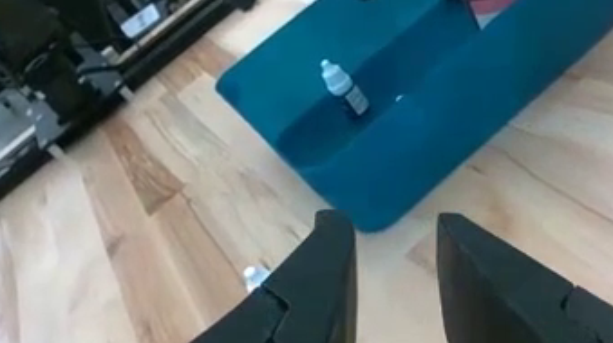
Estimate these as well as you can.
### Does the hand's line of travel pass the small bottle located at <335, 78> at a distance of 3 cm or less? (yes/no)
No

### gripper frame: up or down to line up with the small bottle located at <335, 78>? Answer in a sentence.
To aim directly at the small bottle located at <335, 78>, the end effector must shift, in its own frame, down.

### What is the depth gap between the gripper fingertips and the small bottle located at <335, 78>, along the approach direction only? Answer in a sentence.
In the gripper's forward direction, the gap from the tips to the small bottle located at <335, 78> measures 30.8 cm.

